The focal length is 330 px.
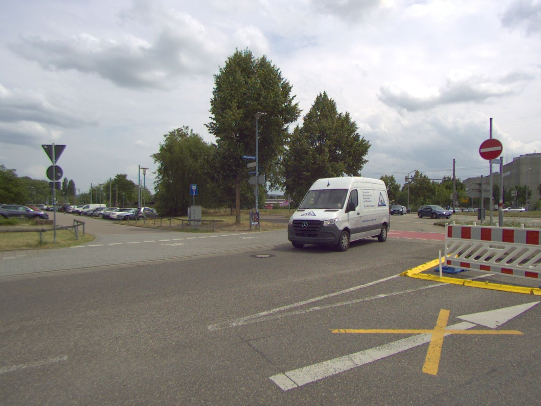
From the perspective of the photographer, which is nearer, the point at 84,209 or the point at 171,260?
the point at 171,260

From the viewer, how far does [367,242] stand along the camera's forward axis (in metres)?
12.9

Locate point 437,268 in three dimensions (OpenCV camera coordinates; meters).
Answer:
(3.44, 1.29, 6.90)

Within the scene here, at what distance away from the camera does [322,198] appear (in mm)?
13779

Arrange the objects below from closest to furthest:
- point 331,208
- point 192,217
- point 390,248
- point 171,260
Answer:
1. point 171,260
2. point 390,248
3. point 331,208
4. point 192,217

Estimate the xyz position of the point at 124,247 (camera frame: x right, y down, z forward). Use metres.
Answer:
(-4.99, 1.47, 11.35)

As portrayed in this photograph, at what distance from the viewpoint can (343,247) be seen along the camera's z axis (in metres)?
11.2

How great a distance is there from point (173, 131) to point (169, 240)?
42.9 m

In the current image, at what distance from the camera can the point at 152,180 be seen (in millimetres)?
55087

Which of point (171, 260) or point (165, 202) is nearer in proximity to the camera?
point (171, 260)

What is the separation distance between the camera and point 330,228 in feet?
36.6

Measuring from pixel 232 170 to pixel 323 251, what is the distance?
1387cm

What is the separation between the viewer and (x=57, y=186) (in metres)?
12.6

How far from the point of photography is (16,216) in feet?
95.4

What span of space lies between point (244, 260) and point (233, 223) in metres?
14.6

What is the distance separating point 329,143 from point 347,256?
22.3 metres

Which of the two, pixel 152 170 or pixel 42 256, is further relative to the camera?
pixel 152 170

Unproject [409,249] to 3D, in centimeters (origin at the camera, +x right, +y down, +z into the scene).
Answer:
(453, 145, 1088)

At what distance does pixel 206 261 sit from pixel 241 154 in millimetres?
11852

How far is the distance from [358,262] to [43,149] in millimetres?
12091

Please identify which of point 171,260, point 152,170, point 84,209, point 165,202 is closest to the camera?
point 171,260

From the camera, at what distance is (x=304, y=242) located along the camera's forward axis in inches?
492

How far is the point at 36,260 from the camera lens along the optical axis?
882 centimetres
